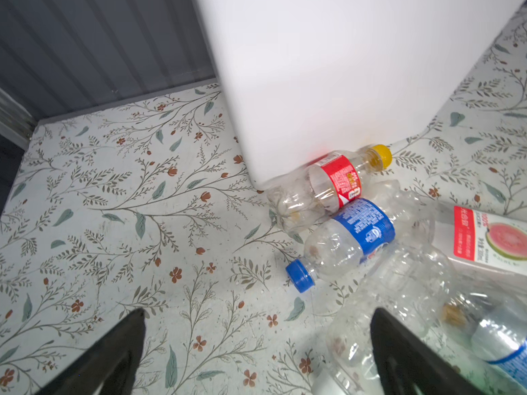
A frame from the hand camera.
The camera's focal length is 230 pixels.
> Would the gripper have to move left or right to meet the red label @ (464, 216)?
My answer: right.
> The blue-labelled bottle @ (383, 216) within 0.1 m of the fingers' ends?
no
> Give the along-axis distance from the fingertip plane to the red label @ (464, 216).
13.3 cm along the approach axis.
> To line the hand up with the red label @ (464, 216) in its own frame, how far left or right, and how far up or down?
The alignment correction needed for the red label @ (464, 216) in the end effector's frame is 21.4 cm right and 3.7 cm down.
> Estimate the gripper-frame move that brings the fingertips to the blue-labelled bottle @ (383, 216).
You'd move 13.2 cm right, 3.7 cm down and 13.5 cm forward.
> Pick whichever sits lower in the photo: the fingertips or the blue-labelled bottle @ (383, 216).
In the photo, the fingertips appear lower than the blue-labelled bottle @ (383, 216).
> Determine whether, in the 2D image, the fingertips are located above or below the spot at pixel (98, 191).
In the 2D image, the fingertips are below the spot at pixel (98, 191).
